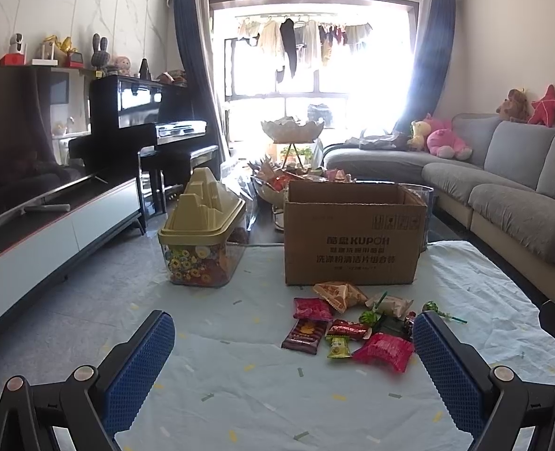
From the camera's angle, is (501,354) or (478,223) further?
(478,223)

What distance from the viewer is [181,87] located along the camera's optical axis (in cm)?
253.6

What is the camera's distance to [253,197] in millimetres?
855

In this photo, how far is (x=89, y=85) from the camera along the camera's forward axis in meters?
1.508

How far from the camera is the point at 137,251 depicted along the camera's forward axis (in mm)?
1601

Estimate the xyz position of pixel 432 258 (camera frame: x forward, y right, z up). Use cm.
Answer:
(55.3, 33.0, -7.0)

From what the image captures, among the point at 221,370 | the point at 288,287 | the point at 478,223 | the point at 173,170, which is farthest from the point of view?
the point at 173,170

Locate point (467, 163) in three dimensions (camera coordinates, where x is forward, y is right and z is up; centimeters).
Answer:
(205.5, 161.6, 54.4)

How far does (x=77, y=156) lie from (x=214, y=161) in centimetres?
134.4

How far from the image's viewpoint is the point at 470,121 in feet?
7.106

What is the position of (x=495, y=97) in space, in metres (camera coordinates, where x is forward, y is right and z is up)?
(1.900, 1.969, 1.199)

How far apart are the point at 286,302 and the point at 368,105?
13.710 ft

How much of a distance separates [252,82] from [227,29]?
1.033 meters

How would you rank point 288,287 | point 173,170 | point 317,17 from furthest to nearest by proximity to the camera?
point 317,17 > point 173,170 > point 288,287

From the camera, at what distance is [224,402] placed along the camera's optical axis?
0.266 meters

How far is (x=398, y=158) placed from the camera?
6.532 feet

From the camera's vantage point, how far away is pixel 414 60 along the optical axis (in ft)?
7.778

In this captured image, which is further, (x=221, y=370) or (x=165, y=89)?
(x=165, y=89)

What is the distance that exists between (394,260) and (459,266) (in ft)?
0.627

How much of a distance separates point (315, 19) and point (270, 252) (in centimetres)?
348.4

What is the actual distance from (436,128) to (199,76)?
2.412 meters

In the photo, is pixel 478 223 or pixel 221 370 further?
pixel 478 223

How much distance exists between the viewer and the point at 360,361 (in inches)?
12.47
